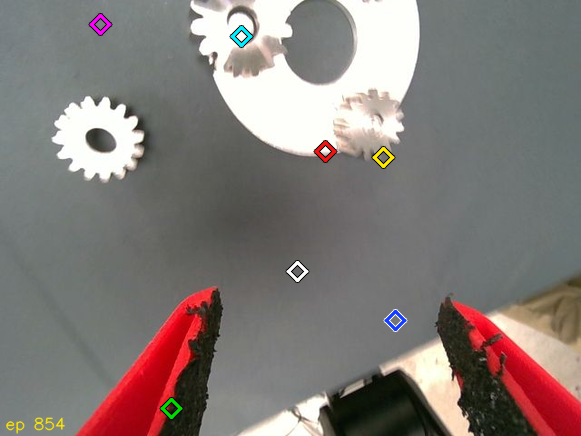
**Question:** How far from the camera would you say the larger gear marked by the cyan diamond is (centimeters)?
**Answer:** 20.8 centimetres

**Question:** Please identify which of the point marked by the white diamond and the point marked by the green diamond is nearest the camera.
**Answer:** the point marked by the green diamond

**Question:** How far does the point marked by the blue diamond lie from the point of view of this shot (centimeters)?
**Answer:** 33.8 centimetres

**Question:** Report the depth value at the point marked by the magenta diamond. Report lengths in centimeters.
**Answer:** 19.2 centimetres

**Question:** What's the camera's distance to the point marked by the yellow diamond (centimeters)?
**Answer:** 27.2 centimetres

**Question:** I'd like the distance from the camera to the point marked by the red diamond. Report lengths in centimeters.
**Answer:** 24.8 centimetres

